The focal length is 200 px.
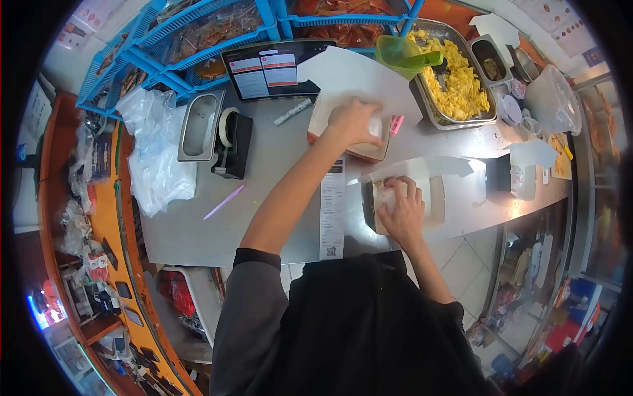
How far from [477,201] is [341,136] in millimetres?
448

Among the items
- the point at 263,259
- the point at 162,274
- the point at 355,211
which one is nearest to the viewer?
the point at 263,259

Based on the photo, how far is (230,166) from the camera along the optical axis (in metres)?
0.430

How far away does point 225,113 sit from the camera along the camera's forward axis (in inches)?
14.76

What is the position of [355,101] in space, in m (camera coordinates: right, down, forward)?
(0.061, -0.187, 0.356)

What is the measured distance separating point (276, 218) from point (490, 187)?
603 mm

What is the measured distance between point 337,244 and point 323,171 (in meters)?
0.222

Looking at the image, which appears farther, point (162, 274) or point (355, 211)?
point (162, 274)

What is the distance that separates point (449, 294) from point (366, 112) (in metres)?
0.395

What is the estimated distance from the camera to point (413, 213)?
38.8cm

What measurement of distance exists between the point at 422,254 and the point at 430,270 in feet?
0.121

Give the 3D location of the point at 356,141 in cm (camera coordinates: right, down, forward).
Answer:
(5.9, -10.2, 34.8)

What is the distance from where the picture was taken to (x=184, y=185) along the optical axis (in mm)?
442

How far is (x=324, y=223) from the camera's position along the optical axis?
0.476 metres

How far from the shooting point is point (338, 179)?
0.475m

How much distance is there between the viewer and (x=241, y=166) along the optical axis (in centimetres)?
47.0

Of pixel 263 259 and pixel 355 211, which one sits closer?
pixel 263 259

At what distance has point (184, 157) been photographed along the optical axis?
1.254 ft

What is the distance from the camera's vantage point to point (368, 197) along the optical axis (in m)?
0.470

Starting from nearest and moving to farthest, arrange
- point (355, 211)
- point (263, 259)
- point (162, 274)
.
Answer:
point (263, 259) < point (355, 211) < point (162, 274)

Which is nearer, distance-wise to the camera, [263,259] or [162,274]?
[263,259]

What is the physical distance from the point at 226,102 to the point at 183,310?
1.276 m

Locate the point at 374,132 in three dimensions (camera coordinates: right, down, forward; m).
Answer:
(0.111, -0.144, 0.415)
